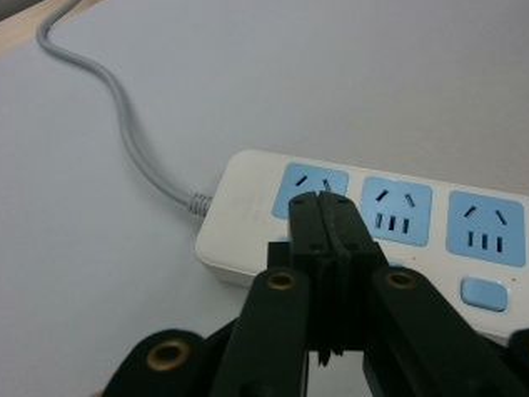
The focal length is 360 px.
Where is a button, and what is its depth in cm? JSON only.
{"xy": [484, 294], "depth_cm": 15.4}
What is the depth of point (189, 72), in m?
0.29
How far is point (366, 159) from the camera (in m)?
0.23
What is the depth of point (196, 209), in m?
0.20
